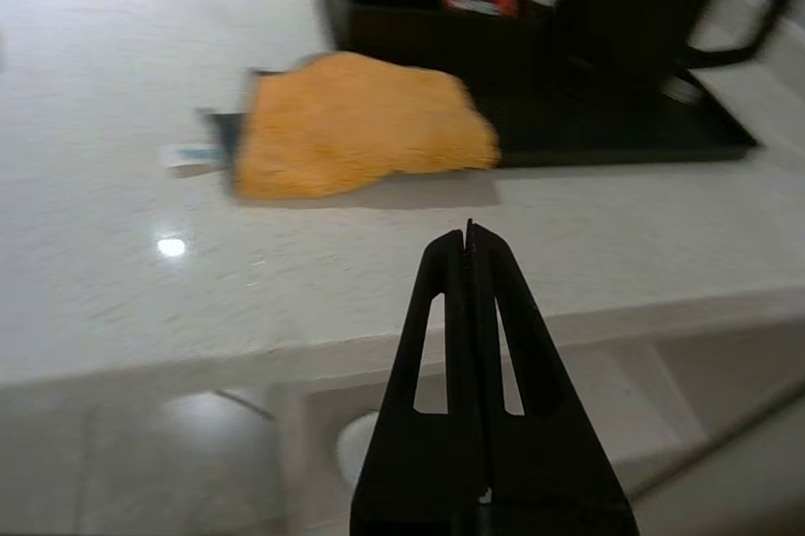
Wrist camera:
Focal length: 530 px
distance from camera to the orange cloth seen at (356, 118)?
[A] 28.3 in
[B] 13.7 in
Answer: [B] 13.7 in
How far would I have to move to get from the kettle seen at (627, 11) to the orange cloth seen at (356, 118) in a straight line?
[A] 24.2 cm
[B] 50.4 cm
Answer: [A] 24.2 cm
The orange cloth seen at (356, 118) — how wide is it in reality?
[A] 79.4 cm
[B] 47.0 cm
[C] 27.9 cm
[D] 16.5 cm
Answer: [D] 16.5 cm
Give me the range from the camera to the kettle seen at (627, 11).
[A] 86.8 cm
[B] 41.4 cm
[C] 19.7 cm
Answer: [B] 41.4 cm
